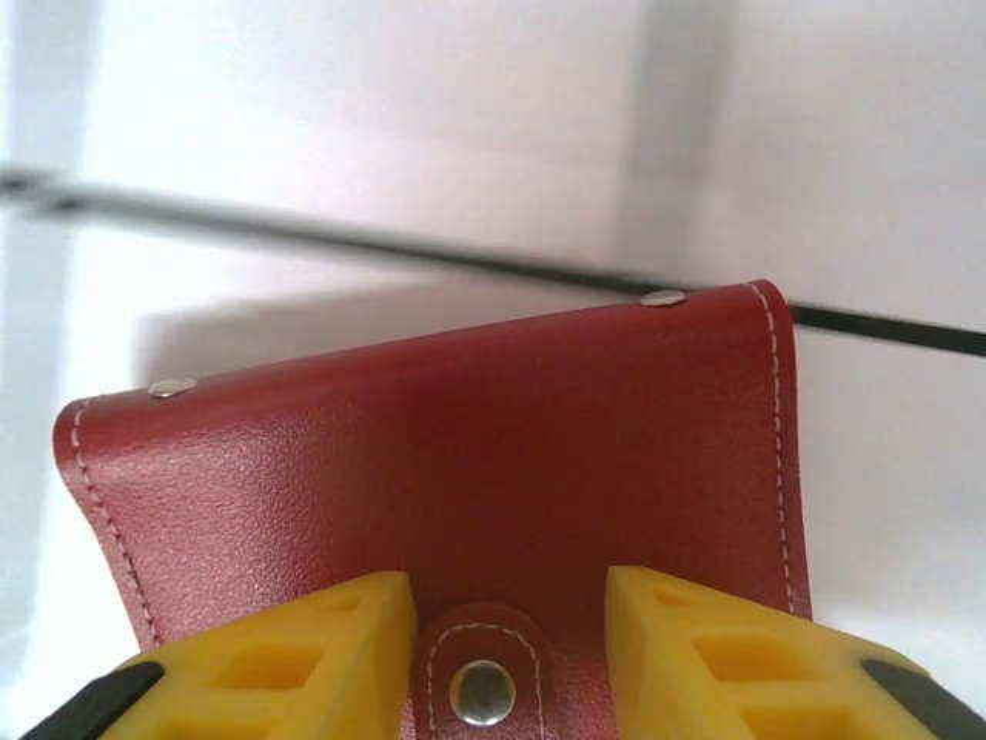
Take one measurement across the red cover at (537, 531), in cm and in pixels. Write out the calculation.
True size: about 9.9 cm
Opposite edges: (124, 597), (798, 491)
Size in the image = sqrt((798 - 124)^2 + (597 - 491)^2) = 682 px
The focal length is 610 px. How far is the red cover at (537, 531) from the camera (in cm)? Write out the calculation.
Distance = focal length * true size / size in the image = 610 * 9.9 / 682 = 8.9 cm
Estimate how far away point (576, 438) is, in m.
0.085
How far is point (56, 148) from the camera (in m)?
0.097
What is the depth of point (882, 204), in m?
0.096
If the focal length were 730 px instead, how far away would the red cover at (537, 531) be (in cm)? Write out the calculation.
Distance = focal length * true size / size in the image = 730 * 9.9 / 682 = 10.6 cm
